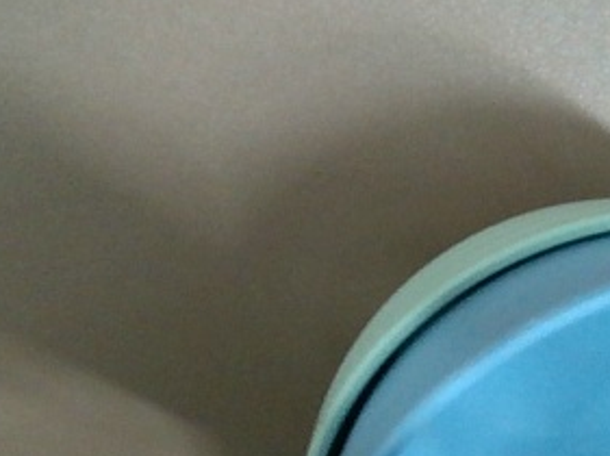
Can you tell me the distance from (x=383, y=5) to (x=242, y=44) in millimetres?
31

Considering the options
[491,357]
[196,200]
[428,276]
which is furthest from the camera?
[196,200]

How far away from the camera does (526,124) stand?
0.188m

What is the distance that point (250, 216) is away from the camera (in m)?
0.196

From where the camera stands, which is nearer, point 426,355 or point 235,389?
point 426,355

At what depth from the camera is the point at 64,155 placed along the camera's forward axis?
0.192 metres

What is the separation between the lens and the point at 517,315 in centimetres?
12.7

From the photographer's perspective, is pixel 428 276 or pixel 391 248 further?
pixel 391 248

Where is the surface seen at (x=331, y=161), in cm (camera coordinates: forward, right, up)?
(19.2, 0.6, 1.5)

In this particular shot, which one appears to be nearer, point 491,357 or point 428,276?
point 491,357

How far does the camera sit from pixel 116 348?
20.7 centimetres

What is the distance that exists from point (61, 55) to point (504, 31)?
94mm

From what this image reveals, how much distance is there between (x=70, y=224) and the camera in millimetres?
197

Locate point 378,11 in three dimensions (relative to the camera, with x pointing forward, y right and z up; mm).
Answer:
(181, 16, 45)

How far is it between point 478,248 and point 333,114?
4.6 cm

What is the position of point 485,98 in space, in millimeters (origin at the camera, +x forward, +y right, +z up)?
(186, 40, 28)

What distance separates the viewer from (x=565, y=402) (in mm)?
180

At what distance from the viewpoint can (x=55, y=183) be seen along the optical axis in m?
0.194

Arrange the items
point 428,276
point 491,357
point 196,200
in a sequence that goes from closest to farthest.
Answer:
point 491,357
point 428,276
point 196,200

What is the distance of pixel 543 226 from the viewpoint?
0.161 metres

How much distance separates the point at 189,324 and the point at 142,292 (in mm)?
14

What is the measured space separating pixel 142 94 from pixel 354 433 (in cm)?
8.7

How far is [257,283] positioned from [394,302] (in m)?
0.042
